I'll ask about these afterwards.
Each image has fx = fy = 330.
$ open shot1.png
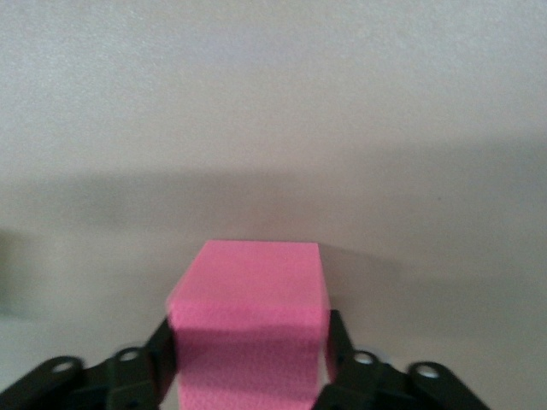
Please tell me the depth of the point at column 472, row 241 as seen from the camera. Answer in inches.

6.6 inches

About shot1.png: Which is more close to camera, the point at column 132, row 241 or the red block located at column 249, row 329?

The red block located at column 249, row 329

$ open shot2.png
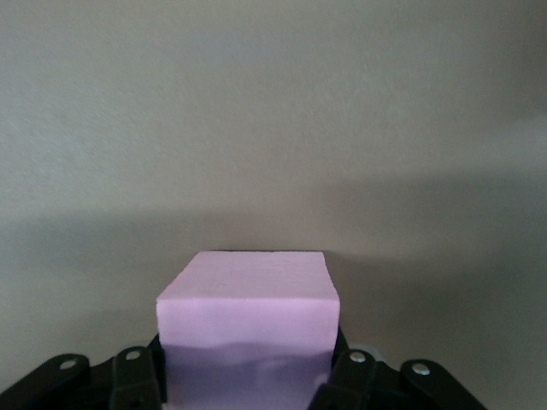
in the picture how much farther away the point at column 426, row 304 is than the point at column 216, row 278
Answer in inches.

1.7 inches

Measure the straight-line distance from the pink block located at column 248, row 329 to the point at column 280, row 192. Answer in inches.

2.9 inches

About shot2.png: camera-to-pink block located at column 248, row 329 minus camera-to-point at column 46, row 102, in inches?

-1.7 inches

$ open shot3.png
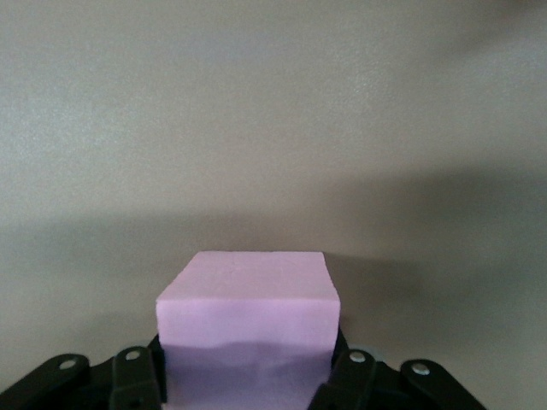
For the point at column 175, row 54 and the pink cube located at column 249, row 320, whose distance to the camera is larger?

The point at column 175, row 54

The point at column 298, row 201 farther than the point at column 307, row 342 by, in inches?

1.7 inches

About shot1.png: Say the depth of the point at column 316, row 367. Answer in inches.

5.1 inches

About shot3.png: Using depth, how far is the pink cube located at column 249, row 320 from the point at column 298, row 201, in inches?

2.6 inches

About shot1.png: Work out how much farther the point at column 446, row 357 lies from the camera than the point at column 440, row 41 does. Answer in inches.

1.9 inches

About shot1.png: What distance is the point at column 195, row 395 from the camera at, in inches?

5.4 inches

